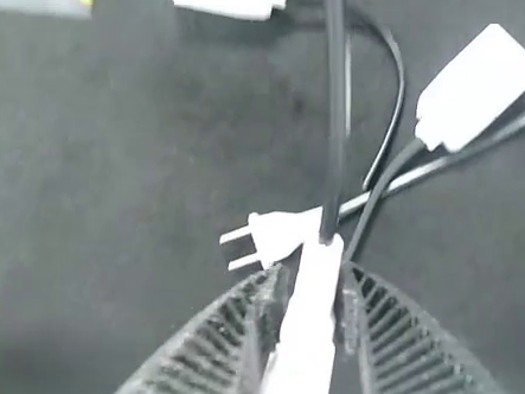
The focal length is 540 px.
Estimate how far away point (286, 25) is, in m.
0.263
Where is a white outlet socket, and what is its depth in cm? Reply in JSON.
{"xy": [478, 87], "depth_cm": 23.9}
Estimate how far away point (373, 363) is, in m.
0.097
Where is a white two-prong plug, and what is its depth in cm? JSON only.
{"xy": [300, 338], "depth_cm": 11.9}
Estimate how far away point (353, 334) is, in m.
0.111
